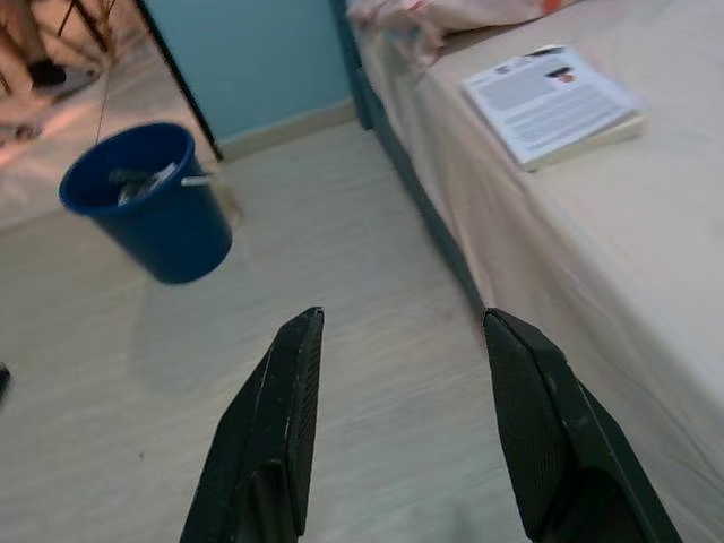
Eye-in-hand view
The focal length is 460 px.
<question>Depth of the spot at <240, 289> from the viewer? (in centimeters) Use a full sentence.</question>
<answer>The spot at <240, 289> has a depth from the camera of 104.4 cm.</answer>
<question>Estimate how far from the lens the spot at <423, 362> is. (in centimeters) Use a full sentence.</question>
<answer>Measured from the camera, the spot at <423, 362> is 83.4 cm away.</answer>
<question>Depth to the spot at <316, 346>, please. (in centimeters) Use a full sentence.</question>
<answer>As far as I can tell, the spot at <316, 346> is 9.4 cm from the camera.</answer>
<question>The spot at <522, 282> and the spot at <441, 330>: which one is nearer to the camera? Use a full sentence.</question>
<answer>Of the spot at <441, 330> and the spot at <522, 282>, the one nearer the lens is the spot at <522, 282>.</answer>
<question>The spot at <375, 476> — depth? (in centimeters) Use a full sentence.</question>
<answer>The spot at <375, 476> lies at roughly 72.4 cm from the camera.</answer>
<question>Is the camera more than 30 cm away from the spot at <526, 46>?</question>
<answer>yes</answer>
